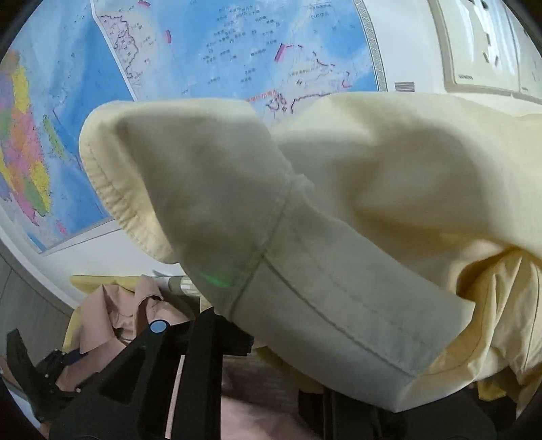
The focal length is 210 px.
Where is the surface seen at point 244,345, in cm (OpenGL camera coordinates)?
(-1.0, -4.7, -7.0)

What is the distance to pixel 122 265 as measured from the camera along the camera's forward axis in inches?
10.00

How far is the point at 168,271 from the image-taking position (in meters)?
0.24

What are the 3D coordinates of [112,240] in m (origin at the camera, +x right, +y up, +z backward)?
(-0.207, -0.025, -0.215)

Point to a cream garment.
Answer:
(305,220)

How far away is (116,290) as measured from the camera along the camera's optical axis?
26.9 cm

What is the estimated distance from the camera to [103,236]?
0.21 m

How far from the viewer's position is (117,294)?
0.27m

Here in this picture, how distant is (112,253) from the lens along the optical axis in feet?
0.78

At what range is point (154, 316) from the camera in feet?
0.69

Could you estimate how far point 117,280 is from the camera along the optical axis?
0.885 ft
